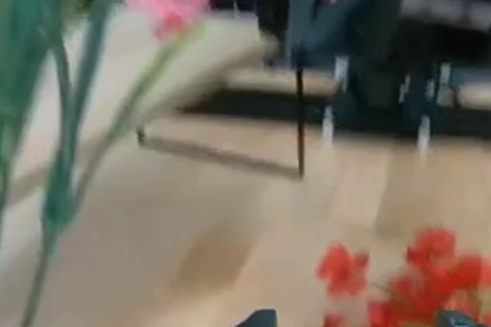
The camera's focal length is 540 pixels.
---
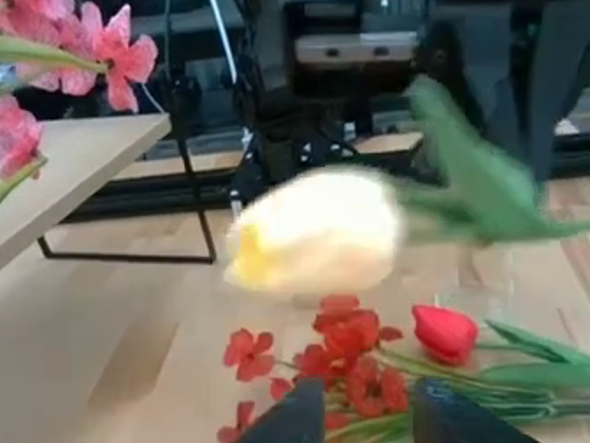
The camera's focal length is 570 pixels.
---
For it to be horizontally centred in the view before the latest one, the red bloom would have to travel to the left.
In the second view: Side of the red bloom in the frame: right.
